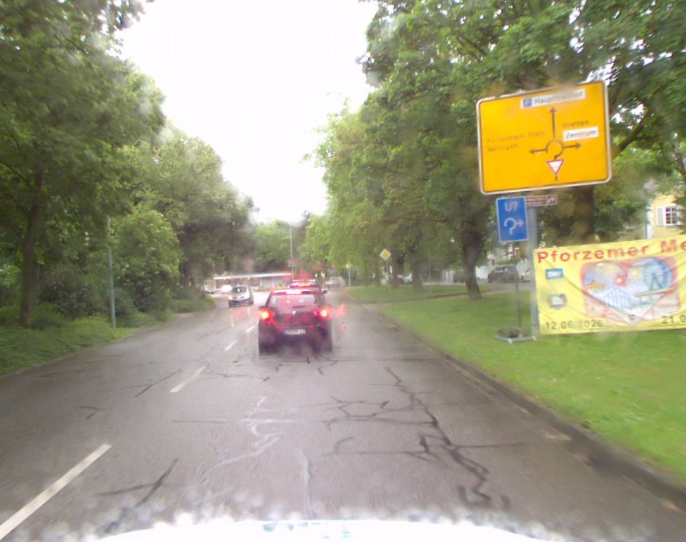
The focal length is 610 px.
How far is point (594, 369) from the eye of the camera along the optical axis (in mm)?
8472

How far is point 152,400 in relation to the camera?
8134 millimetres

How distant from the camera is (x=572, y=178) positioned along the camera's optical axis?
12839mm

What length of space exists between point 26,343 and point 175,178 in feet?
78.4

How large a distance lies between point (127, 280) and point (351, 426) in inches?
938

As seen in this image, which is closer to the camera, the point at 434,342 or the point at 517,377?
the point at 517,377

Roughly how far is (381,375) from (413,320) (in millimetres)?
10770

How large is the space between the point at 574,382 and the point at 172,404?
5.11 m

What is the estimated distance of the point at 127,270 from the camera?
91.9 feet

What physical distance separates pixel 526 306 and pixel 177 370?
14720 mm

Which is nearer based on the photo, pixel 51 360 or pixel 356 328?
pixel 51 360

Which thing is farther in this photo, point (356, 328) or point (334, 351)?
point (356, 328)

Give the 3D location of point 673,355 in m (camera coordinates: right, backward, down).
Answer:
(4.55, -8.88, 1.17)

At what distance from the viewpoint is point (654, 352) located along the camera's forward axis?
30.6ft

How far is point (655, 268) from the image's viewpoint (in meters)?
12.5

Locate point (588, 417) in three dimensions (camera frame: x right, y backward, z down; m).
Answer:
(2.39, -6.23, 1.44)

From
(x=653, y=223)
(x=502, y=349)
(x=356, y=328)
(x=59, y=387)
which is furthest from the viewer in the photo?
(x=653, y=223)

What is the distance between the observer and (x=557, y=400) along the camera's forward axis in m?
7.00

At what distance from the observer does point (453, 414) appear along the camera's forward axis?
24.0 ft

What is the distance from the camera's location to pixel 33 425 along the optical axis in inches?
276

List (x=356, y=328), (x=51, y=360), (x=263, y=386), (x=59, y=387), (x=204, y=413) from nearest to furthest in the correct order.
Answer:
1. (x=204, y=413)
2. (x=263, y=386)
3. (x=59, y=387)
4. (x=51, y=360)
5. (x=356, y=328)

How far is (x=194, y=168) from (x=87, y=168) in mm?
23936

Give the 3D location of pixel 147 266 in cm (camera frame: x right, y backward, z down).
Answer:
(-934, -2837, -17)
